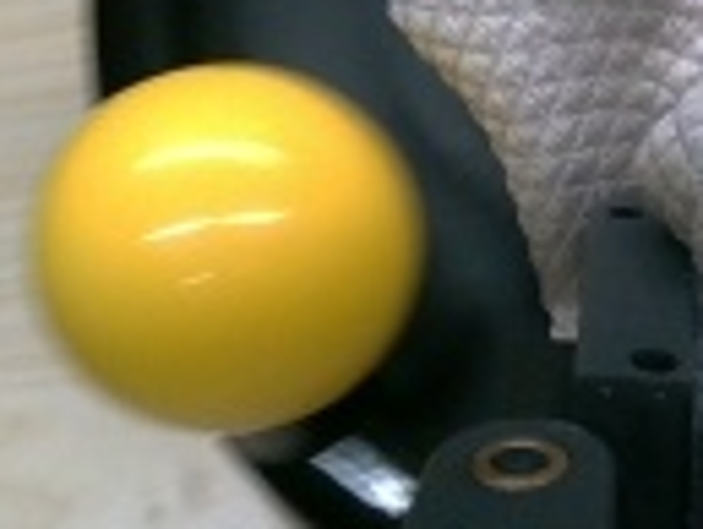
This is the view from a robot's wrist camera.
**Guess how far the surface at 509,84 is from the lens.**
About 10.1 cm.

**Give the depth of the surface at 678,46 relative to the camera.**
About 9.4 cm.

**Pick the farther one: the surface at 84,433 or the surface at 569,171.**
The surface at 84,433.

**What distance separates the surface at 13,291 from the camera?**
About 28.5 cm.

